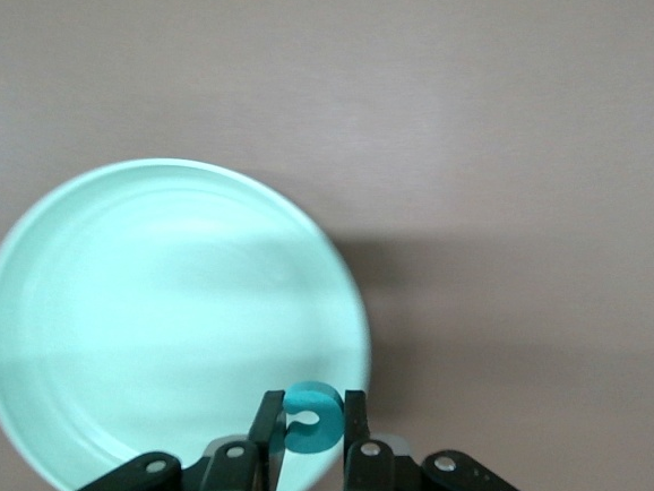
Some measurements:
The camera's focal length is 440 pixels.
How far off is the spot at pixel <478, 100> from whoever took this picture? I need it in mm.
224 mm
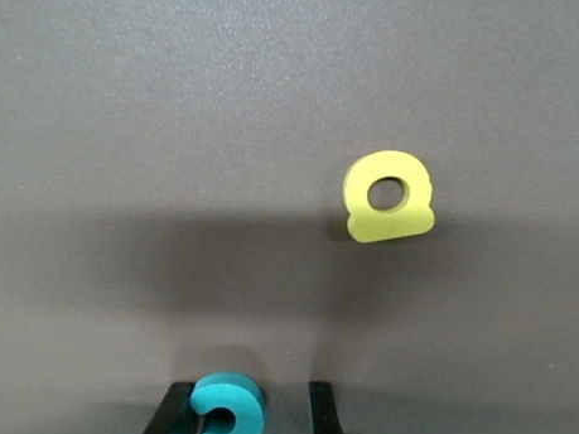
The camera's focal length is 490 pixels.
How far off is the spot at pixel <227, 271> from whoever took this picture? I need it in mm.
146 mm
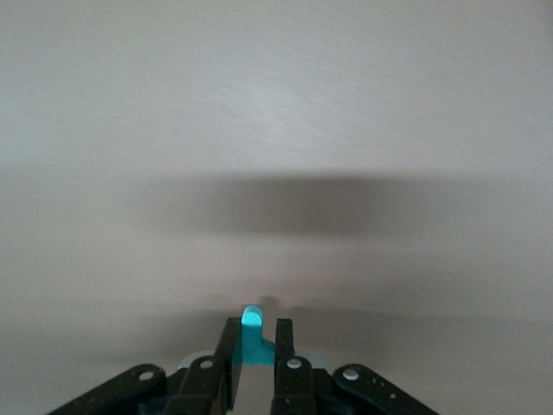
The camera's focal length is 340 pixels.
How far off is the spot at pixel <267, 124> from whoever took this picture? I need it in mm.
160 mm
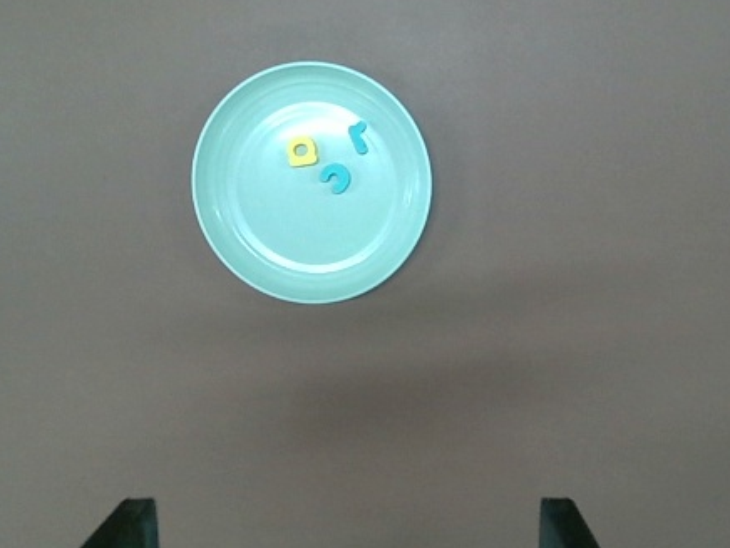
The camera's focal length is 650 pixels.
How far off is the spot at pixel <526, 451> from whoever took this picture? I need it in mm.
589 mm
